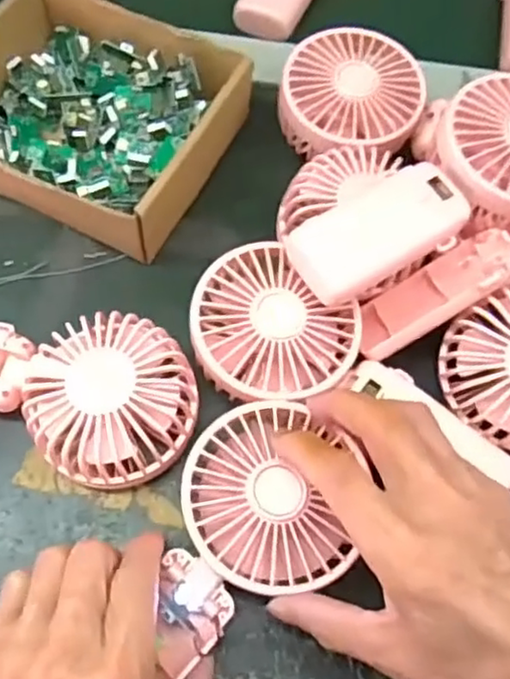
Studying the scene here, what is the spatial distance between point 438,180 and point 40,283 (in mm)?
232

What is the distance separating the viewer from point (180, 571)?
307 mm

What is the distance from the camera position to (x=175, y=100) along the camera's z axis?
41.4cm

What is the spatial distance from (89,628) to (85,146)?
0.287 metres

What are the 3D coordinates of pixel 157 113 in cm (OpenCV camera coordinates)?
(-6.2, -14.5, 41.6)

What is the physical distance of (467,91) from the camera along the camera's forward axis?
0.374 metres

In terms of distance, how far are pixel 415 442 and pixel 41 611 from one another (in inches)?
6.71

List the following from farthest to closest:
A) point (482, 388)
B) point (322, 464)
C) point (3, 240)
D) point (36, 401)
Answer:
point (3, 240) → point (482, 388) → point (36, 401) → point (322, 464)

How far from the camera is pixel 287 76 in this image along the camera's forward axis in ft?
1.348

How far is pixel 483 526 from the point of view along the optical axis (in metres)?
0.261

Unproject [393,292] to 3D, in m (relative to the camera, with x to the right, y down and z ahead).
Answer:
(0.078, -0.027, 0.383)

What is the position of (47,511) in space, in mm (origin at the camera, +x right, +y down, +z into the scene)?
(-109, 90, 336)

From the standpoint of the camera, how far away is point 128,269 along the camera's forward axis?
0.399m

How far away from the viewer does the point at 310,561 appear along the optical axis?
30.0cm

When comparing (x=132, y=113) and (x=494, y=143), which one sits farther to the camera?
(x=132, y=113)

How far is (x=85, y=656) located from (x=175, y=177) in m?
0.247

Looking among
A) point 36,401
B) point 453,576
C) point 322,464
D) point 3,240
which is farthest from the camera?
point 3,240

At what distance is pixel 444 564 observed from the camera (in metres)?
0.244

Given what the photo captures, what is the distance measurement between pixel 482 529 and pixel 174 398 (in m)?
0.152

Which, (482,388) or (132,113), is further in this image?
(132,113)

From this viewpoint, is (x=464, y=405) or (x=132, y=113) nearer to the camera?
(x=464, y=405)

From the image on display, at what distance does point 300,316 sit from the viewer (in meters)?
0.345

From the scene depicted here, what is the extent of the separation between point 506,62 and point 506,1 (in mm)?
59
